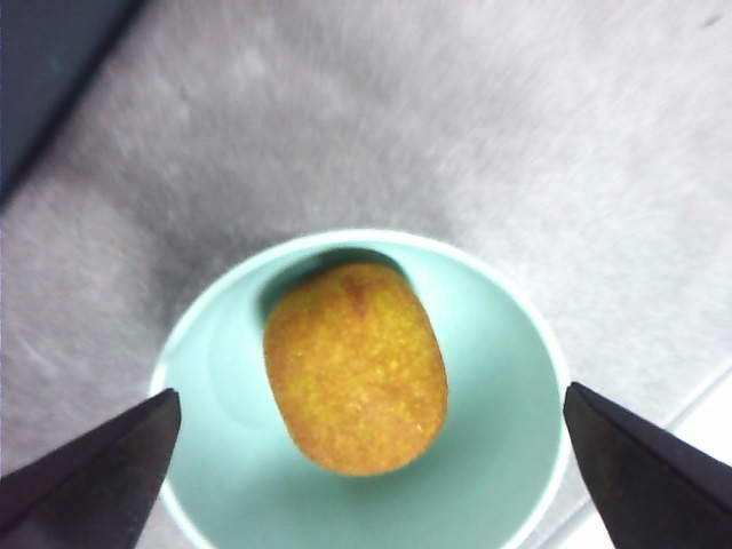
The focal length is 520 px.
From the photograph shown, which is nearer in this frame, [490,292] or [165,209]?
[490,292]

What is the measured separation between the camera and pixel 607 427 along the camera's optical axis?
0.330 feet

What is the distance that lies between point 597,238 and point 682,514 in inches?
5.04

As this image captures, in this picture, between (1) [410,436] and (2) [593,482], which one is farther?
(1) [410,436]

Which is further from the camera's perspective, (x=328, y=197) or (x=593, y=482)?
(x=328, y=197)

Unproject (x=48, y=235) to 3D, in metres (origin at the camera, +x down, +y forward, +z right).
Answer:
(-0.014, 0.185, -0.116)

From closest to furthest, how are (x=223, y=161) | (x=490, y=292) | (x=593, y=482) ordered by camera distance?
(x=593, y=482), (x=490, y=292), (x=223, y=161)

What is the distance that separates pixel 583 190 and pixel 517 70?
0.161 feet

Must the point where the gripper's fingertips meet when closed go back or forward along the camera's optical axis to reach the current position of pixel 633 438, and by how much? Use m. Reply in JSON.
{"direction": "back", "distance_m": 0.030}

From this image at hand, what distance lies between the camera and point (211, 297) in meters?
0.137

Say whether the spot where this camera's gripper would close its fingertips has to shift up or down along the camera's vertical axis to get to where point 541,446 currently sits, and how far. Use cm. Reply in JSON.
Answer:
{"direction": "down", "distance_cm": 2.2}

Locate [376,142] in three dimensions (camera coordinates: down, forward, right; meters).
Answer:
(-0.046, 0.182, 0.001)

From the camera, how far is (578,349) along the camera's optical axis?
0.672 ft

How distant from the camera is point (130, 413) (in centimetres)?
10.7

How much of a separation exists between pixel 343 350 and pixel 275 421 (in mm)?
70

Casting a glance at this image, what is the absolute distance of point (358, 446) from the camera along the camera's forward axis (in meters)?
0.163

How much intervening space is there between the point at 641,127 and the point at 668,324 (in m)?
0.077

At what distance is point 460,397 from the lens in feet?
0.642

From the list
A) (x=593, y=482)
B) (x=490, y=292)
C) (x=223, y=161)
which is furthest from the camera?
(x=223, y=161)

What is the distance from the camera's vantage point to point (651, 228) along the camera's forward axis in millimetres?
194

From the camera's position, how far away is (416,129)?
0.181m

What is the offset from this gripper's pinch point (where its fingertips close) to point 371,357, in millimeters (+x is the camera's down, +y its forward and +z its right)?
(-5, 33, -2)

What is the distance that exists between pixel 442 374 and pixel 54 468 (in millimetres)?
115

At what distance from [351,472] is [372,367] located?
37 mm

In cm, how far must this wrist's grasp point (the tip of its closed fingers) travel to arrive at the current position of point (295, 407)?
4.7

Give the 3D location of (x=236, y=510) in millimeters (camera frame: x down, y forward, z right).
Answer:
(78, 172, -46)

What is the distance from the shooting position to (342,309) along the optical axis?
6.14 inches
